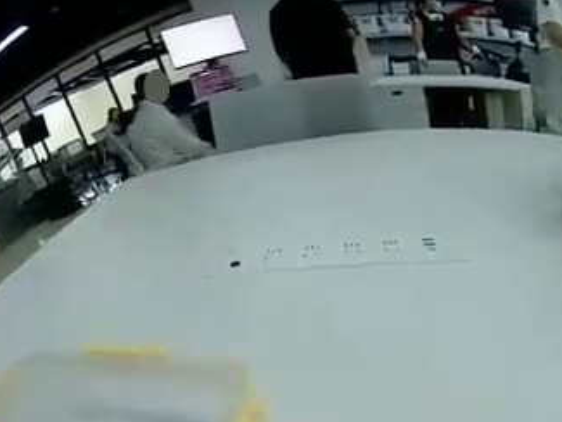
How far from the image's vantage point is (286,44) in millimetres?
1712

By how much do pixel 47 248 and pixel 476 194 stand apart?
75.7cm

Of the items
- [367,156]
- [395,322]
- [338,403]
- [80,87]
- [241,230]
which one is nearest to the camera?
[338,403]

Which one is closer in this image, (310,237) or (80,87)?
(310,237)

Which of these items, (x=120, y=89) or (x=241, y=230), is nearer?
(x=241, y=230)

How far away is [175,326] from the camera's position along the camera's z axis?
0.987 feet

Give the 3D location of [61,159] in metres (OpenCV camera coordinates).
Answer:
(-2.763, -0.821, 4.133)

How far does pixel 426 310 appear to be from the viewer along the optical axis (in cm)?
26.4

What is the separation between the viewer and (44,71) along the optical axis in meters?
4.269

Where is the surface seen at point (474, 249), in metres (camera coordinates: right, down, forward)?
(0.195, 0.023, 0.327)

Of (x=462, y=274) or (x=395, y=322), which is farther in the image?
(x=462, y=274)

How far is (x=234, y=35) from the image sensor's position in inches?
101.55

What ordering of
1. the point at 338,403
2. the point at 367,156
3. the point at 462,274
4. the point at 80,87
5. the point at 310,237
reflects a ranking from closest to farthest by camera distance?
the point at 338,403 → the point at 462,274 → the point at 310,237 → the point at 367,156 → the point at 80,87

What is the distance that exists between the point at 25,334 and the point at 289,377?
330 mm

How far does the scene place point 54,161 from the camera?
4.068 meters

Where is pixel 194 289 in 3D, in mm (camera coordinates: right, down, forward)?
(-86, 79, 350)

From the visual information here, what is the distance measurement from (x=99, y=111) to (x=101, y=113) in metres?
0.039

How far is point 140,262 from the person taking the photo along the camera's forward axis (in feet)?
1.448

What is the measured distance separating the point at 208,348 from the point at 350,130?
762mm

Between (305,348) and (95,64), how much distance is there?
17.635ft

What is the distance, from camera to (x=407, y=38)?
378.6 centimetres

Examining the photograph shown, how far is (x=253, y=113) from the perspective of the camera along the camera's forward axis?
3.136ft

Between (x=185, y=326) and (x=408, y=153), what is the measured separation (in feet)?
1.665
